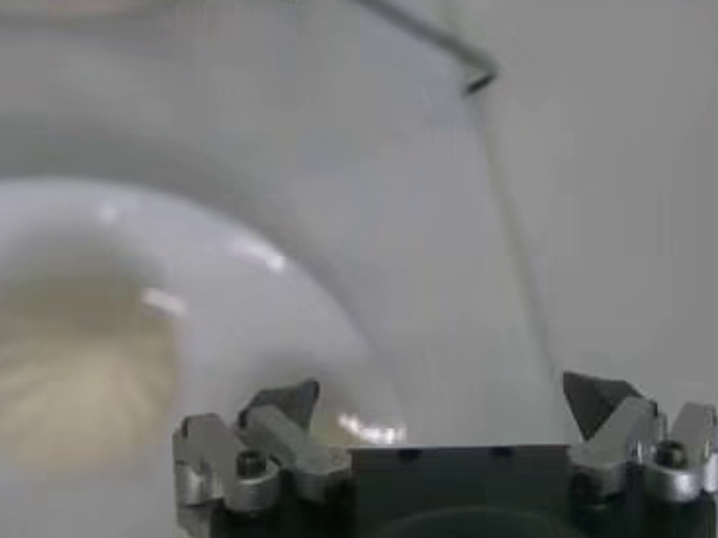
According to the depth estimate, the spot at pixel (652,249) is 0.407 meters from the camera.
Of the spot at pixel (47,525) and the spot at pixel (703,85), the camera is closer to the spot at pixel (47,525).
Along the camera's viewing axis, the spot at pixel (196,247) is 0.333 meters out.
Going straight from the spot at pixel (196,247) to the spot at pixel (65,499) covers 0.125 meters.
